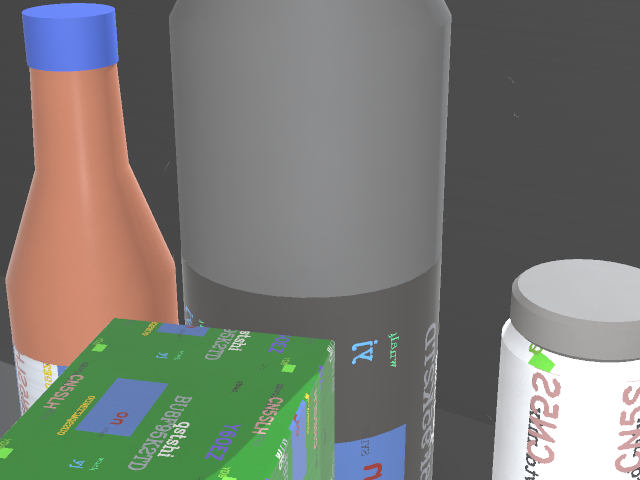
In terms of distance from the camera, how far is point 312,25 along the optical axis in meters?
0.295

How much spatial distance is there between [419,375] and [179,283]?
0.637 m

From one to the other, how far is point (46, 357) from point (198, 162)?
96mm

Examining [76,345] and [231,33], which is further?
[76,345]

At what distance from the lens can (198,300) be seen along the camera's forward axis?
0.344m

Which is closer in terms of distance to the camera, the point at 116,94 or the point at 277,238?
the point at 277,238

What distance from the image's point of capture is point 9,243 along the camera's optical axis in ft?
3.552

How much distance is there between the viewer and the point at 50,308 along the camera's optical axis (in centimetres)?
36.0

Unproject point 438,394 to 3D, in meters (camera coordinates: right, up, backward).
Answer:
(0.094, -0.123, -0.850)

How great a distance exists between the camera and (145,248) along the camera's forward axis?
0.370 m

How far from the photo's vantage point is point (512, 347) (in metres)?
0.376

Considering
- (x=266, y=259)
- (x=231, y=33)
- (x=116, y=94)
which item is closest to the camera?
(x=231, y=33)

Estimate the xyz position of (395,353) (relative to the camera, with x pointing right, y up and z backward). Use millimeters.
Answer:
(24, -36, -340)

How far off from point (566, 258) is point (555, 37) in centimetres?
15.5

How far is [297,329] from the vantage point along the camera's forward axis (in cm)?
32.7

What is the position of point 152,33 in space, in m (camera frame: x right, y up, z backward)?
(-0.140, 0.173, -0.894)

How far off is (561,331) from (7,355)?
37.4cm

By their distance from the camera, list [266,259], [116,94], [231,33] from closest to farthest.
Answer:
[231,33], [266,259], [116,94]

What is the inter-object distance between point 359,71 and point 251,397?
0.099 metres

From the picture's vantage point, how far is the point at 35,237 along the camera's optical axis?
0.362m

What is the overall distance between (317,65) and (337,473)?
0.134m

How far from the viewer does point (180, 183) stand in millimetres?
341

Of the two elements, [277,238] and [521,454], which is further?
[521,454]
